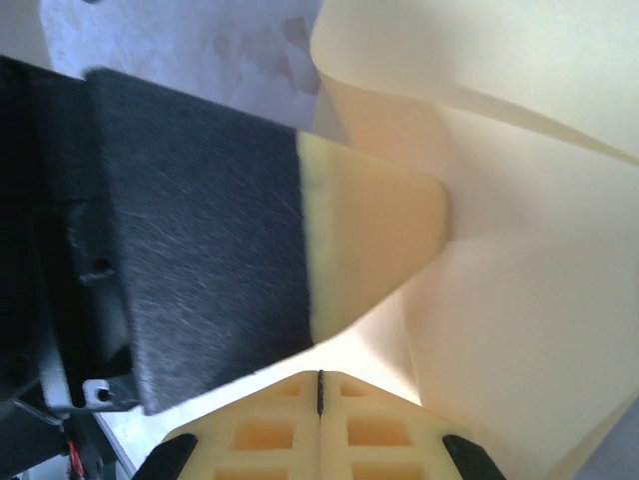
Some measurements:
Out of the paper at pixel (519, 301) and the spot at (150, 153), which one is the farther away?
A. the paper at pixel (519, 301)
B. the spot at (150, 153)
A.
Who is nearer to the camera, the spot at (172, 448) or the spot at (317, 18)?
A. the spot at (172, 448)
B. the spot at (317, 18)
A.
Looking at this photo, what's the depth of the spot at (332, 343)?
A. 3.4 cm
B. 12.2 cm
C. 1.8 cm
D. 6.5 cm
B.
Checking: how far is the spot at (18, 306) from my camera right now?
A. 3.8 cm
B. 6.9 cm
B.
